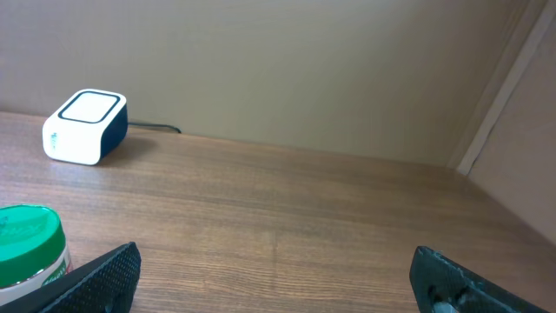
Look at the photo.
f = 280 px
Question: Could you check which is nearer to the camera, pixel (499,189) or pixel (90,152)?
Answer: Pixel (90,152)

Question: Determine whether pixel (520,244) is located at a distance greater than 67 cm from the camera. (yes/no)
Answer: No

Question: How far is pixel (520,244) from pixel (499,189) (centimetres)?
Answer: 17.1 cm

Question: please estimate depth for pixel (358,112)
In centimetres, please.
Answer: 62.2 cm

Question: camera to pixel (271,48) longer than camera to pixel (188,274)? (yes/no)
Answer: Yes

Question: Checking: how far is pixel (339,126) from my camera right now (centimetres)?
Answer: 63.4 cm

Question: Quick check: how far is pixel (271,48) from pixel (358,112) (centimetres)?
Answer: 23.4 cm

